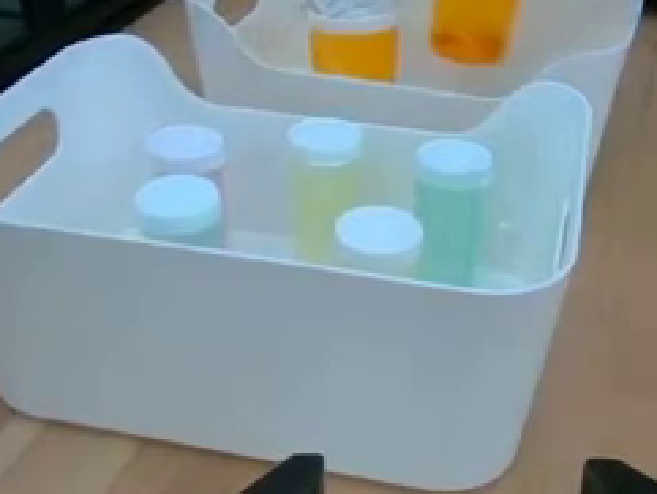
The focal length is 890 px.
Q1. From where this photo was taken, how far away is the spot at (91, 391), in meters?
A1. Approx. 0.272 m.

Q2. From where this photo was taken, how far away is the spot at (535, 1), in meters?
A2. Approx. 0.470 m.

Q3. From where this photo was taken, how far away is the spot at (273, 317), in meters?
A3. Approx. 0.234 m.

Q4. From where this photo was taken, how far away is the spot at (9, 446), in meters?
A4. Approx. 0.280 m.

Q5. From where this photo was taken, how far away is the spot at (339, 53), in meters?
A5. Approx. 0.407 m.

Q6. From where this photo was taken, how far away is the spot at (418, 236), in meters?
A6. Approx. 0.266 m.

